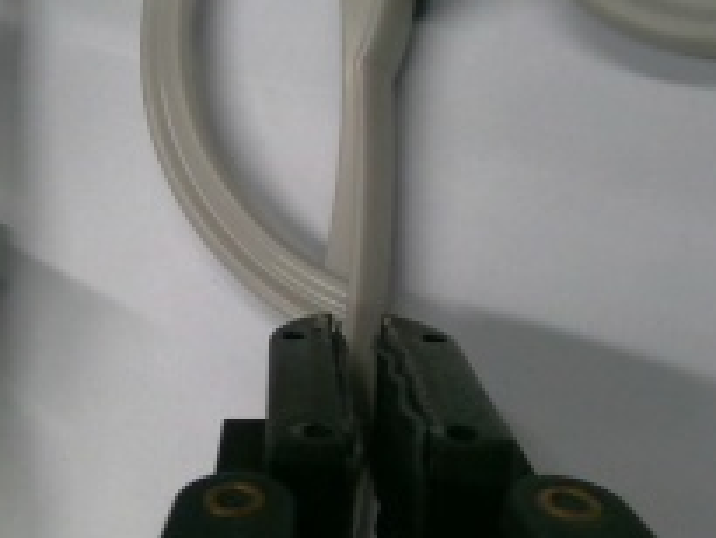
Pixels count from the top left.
Pixel (564, 193) is how far from the camera, in cm? Round it.
11 centimeters.

Find the distance between pixel (700, 382) and pixel (630, 424). In cm, please. Round it.
1 centimeter.

Estimate the distance from the camera to pixel (700, 382). In cm, please. Round it.
10 centimeters.

I'd like the distance from the camera to pixel (630, 424). In cm, please. Round it.
10 centimeters.

Compare the depth of pixel (375, 312) and pixel (298, 134). Which is farther?
Pixel (298, 134).

Work out how far pixel (309, 193) is from the camera's viewpoint. In cm, please. Round it.
12 centimeters.

How long would a straight line from pixel (298, 134) to pixel (564, 193) be, in cm? Round it.
4 centimeters.

